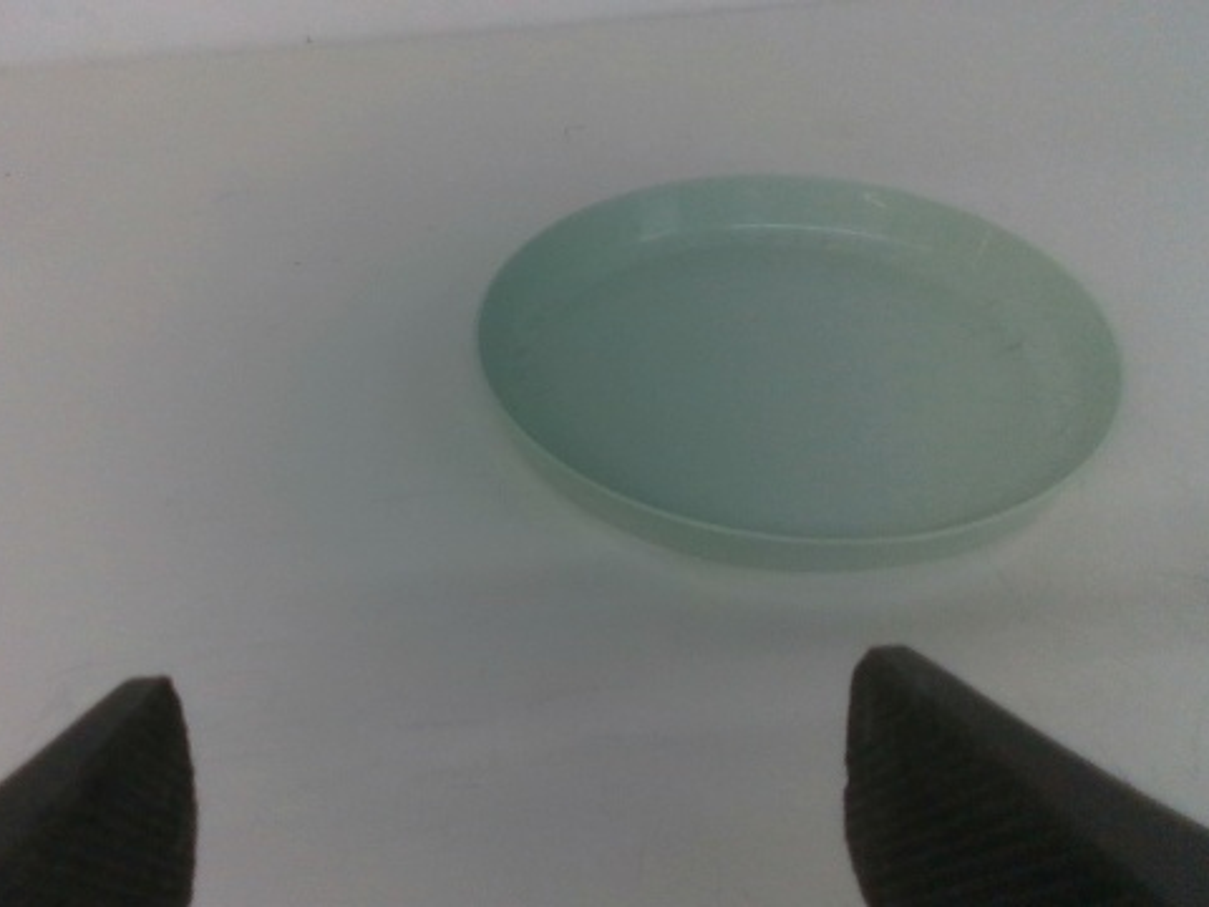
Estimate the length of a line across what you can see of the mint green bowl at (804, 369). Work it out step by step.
Physical span ≈ 18.8 cm
Opposite edges: (487, 372), (1119, 372)
Apparent span = 1119 − 487 = 632 px
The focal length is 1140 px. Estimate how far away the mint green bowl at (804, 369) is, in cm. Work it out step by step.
Distance from the camera = focal length × physical span ÷ apparent span = 1140 × 18.8 ÷ 632 = 33.9 cm
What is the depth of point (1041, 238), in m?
0.414
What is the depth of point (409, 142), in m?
0.498
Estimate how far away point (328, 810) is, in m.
0.253
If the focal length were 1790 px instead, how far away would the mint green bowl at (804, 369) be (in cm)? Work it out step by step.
Distance from the camera = focal length × physical span ÷ apparent span = 1790 × 18.8 ÷ 632 = 53.2 cm
